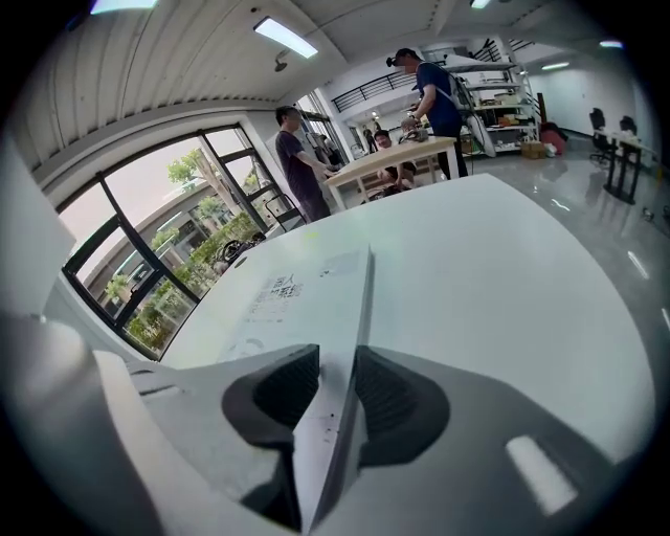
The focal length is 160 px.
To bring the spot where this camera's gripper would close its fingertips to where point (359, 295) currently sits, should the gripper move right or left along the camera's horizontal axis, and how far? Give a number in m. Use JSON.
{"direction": "right", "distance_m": 0.028}

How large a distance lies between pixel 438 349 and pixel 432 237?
13.3 cm

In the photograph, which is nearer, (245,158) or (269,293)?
(269,293)

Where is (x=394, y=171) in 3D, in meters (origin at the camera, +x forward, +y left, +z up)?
(2.087, -0.866, 1.470)

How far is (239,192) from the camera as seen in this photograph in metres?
2.249

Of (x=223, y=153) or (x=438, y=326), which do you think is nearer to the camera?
(x=438, y=326)

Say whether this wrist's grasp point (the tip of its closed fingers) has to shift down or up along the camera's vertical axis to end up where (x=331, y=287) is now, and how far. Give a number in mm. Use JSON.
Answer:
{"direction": "up", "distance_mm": 34}

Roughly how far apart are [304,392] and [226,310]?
0.284 metres

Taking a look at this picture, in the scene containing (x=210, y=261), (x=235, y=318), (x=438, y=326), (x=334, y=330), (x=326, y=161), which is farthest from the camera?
(x=326, y=161)

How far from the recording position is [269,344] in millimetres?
140

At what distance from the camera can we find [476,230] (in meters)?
0.146

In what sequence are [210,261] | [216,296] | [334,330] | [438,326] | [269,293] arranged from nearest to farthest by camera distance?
[438,326] → [334,330] → [269,293] → [216,296] → [210,261]

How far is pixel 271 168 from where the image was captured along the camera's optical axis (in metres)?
2.759

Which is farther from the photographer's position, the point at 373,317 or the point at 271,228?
the point at 271,228

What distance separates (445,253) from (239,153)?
3.527 m

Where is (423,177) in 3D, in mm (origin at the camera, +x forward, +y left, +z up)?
(2417, -1570, 1649)

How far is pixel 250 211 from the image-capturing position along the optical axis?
2445 mm

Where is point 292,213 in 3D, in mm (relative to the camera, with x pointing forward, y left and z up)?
(2408, 709, 891)

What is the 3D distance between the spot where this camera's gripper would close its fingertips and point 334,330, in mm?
22

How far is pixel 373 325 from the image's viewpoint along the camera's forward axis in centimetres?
13.6

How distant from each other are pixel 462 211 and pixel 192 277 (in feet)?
8.397

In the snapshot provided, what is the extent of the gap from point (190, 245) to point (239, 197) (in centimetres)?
112.6

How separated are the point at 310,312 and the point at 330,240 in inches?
6.12

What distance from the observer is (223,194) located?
211.8cm

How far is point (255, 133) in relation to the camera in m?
2.277

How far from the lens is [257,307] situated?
7.54 inches

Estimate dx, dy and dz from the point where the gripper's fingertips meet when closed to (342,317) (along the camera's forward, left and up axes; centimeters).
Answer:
(2.6, -1.2, 1.0)
